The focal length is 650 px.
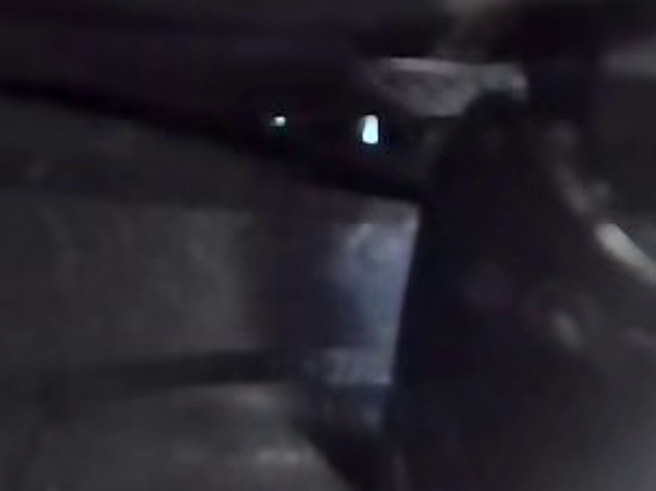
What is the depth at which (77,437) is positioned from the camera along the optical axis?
6.4cm

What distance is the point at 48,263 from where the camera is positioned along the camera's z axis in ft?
0.21

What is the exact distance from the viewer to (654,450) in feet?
0.17

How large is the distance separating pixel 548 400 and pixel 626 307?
10mm

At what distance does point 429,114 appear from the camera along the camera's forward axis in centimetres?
6.9

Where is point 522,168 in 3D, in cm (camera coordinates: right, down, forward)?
(1.5, -0.6, 5.4)

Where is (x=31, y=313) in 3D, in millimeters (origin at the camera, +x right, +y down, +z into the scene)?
(-30, 7, 62)

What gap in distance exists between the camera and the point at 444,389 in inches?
2.41

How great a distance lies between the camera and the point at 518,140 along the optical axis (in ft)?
0.18

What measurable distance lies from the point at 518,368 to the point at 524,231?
0.01 meters

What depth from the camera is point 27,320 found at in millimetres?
62

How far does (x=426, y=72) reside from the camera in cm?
6.1

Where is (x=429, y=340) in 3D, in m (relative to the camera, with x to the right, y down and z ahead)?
(0.009, 0.009, 0.062)

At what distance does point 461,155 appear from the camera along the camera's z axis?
0.203 ft

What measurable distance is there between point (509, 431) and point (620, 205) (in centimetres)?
2.1

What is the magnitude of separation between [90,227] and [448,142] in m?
0.04

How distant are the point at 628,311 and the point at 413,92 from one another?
1.14 inches
